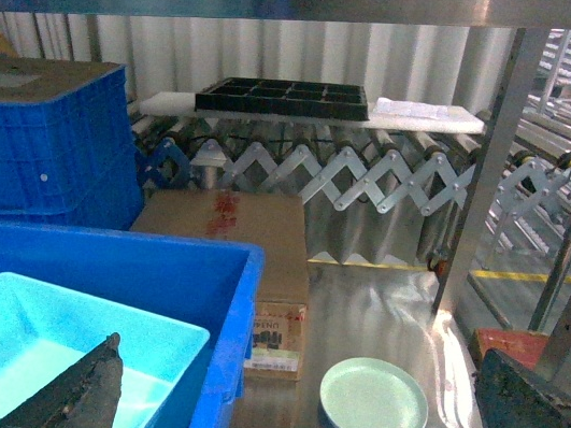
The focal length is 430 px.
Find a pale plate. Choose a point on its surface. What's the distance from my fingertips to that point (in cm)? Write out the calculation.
Where the fingertips would meet: at (294, 357), depth ≈ 10.1 cm
Pale plate: at (375, 400), depth ≈ 77.8 cm
Ahead = object depth - fingertip depth = 77.8 - 10.1 = 67.7 cm
Right of the fingertips ≈ 20.8 cm
Down from the fingertips ≈ 23.2 cm
Distance = √(ahead² + right² + down²) = √(67.7² + 20.8² + 23.2²) = 74.5 cm
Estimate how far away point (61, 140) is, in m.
0.635
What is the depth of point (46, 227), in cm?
56.0
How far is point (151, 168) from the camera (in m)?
1.132
